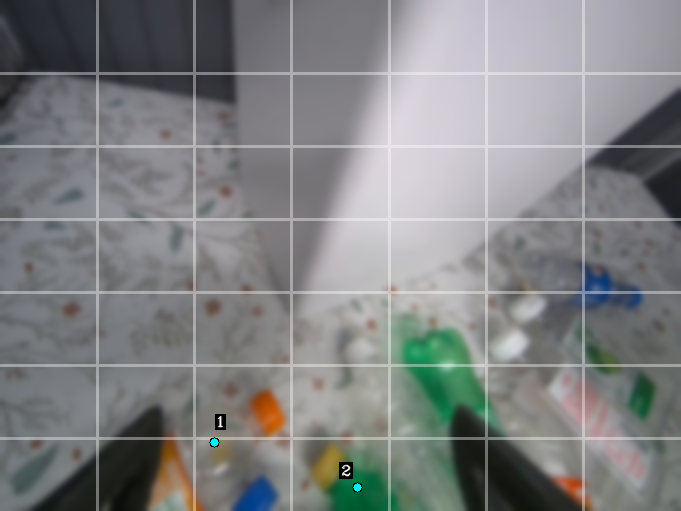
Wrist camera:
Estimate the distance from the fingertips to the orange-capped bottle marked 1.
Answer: The orange-capped bottle marked 1 is 141 millimetres away.
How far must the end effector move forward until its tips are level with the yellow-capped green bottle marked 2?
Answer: Something like 67 millimetres.
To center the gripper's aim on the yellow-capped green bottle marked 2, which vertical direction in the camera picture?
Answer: Go down.
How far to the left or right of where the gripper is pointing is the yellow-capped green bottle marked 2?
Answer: 42 millimetres right.
